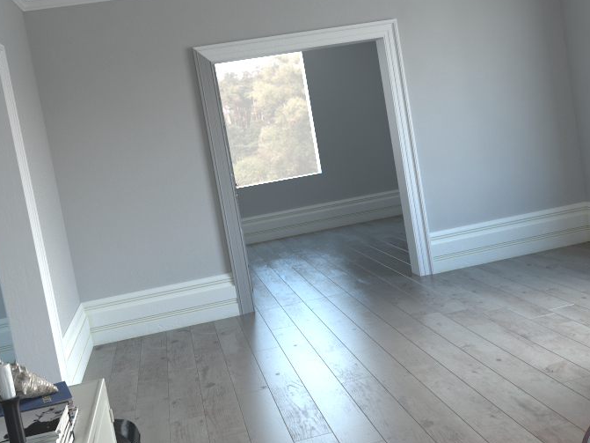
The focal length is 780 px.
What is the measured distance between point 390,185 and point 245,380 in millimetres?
6461

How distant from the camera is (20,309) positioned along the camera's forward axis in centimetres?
471

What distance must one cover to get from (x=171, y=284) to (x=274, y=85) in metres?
6.96

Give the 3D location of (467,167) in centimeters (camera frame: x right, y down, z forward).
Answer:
(150, -47, 674)

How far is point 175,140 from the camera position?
6.29 m

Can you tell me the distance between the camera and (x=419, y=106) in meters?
6.61

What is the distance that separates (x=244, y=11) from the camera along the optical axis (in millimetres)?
6289

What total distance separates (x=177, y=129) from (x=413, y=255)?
230 centimetres

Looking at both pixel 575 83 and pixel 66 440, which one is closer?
pixel 66 440

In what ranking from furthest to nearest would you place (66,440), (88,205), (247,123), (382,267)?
1. (247,123)
2. (382,267)
3. (88,205)
4. (66,440)

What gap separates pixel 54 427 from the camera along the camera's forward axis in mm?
1851

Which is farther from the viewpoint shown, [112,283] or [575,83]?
[575,83]

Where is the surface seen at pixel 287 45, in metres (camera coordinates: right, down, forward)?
(-0.06, -1.44, 6.35)

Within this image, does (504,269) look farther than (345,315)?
Yes

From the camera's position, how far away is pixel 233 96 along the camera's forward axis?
12666mm

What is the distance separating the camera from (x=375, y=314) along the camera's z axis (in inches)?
225

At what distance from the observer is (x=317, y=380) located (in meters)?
4.51

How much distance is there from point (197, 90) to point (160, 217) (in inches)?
42.1

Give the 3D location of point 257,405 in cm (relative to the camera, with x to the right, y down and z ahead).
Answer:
(-20, 99, 427)

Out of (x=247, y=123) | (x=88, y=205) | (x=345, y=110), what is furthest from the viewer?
(x=247, y=123)

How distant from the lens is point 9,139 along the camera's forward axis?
4.60 metres

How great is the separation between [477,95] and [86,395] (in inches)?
201

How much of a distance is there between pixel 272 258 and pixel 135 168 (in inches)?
120
